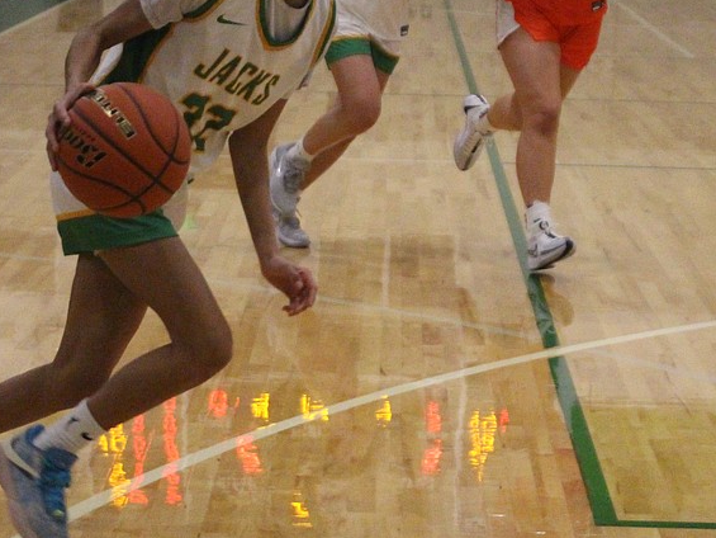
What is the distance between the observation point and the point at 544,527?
3.50m

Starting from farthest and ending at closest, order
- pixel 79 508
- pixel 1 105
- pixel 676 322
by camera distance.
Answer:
1. pixel 1 105
2. pixel 676 322
3. pixel 79 508

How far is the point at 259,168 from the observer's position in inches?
131

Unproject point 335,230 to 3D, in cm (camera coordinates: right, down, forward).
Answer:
(-9, -15, 631)

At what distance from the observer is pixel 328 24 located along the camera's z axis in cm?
331

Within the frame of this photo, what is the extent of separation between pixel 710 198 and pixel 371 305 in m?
2.38

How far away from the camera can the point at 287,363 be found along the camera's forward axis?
15.2 ft

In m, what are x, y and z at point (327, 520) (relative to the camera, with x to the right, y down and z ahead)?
(-0.06, 0.54, 3.52)

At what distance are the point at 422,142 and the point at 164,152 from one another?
540cm

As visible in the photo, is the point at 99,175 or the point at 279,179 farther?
the point at 279,179

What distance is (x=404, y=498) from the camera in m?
3.67

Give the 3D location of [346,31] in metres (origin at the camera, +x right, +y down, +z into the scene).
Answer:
(-0.04, -0.83, 5.73)

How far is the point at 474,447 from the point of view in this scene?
400cm

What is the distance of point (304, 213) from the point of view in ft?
21.7

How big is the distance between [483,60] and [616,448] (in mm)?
7826

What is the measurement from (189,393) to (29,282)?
129 cm

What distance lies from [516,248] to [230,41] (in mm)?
3115

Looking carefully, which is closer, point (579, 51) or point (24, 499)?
point (24, 499)

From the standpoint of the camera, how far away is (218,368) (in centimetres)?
306

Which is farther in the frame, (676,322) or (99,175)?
(676,322)

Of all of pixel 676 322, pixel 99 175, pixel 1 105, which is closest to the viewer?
pixel 99 175

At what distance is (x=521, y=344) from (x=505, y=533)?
1.47 meters

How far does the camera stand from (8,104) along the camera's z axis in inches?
354
